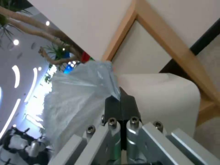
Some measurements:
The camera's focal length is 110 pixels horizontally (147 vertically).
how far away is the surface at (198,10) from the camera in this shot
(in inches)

22.0 inches

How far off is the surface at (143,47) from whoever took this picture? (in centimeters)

35.9 centimeters

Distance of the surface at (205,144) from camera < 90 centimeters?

yes

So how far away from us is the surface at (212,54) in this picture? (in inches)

22.8 inches

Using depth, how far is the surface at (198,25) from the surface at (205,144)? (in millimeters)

454 millimeters

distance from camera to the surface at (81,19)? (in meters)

0.689 meters

